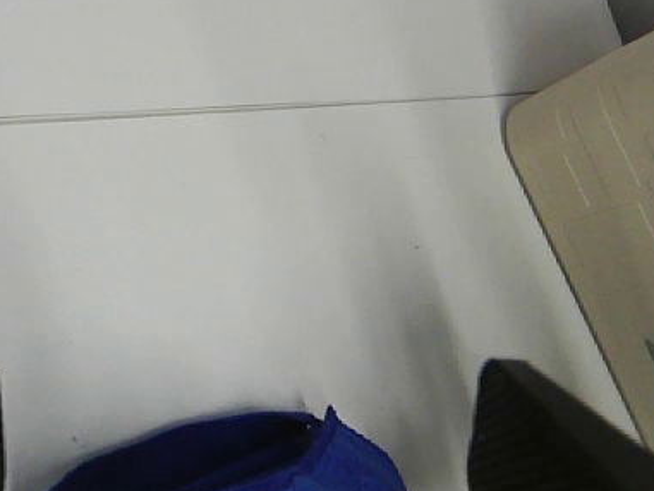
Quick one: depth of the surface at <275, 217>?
412 millimeters.
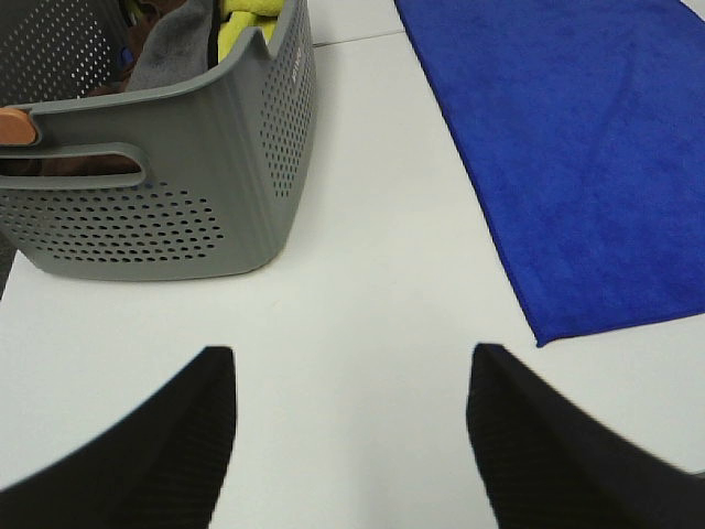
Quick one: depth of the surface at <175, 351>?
424 millimeters.
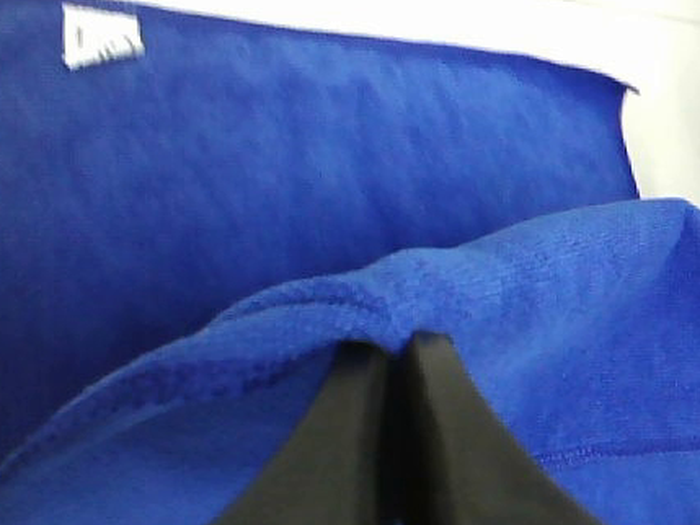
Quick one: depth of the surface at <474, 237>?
344 millimeters.
